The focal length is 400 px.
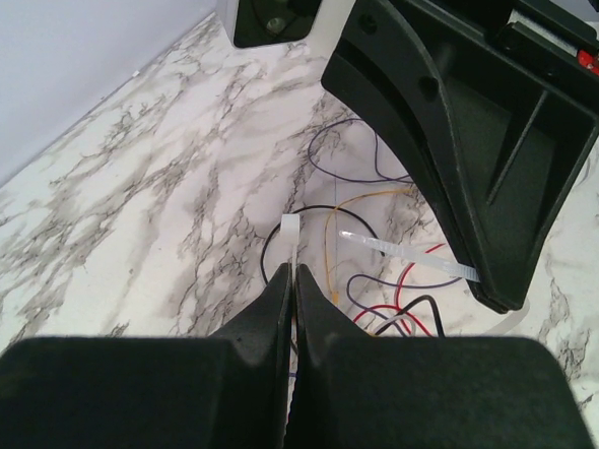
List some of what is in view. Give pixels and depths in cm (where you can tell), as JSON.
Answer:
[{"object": "wires", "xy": [386, 307]}, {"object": "table", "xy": [127, 232], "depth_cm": 41.8}]

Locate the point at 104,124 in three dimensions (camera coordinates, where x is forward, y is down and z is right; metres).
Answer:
(0.563, -0.143, -0.279)

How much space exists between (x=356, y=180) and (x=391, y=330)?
0.159 metres

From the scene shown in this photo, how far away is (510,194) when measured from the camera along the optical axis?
0.142 meters

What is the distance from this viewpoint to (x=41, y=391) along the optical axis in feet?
0.101

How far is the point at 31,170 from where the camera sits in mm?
529

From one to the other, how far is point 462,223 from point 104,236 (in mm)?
387

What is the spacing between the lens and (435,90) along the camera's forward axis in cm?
13.9

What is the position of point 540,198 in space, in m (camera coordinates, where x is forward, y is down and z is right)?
(0.144, -0.009, 0.088)

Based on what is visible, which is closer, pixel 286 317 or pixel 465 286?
pixel 286 317

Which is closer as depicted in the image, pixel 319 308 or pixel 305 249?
pixel 319 308

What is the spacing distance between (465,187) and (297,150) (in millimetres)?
318

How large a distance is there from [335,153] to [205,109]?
0.693 ft

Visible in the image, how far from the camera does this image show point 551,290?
0.290 m

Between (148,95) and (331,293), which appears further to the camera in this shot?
(148,95)

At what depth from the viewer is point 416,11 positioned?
141 mm

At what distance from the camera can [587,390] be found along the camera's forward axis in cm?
24.7

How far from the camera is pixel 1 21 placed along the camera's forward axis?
0.506 meters
